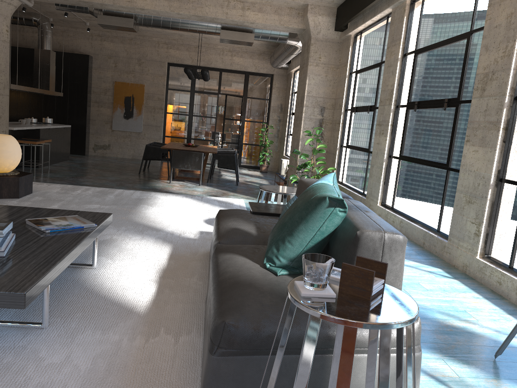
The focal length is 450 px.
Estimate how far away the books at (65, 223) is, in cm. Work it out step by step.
Opposite edges: (29, 225), (89, 220)
True size ≈ 36.9 cm
Size in pixels = √((89 - 29)² + (225 - 220)²) = 60 px
Distance = focal length · true size / size in pixels = 450 · 36.9 / 60 = 276.8 cm
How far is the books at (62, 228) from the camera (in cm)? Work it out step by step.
Opposite edges: (38, 229), (96, 225)
True size ≈ 35.9 cm
Size in pixels = √((96 - 38)² + (229 - 225)²) = 58 px
Distance = focal length · true size / size in pixels = 450 · 35.9 / 58 = 278.5 cm
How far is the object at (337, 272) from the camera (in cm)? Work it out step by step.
Opposite edges: (303, 270), (385, 276)
True size ≈ 23.6 cm
Size in pixels = √((385 - 303)² + (276 - 270)²) = 82 px
Distance = focal length · true size / size in pixels = 450 · 23.6 / 82 = 129.5 cm
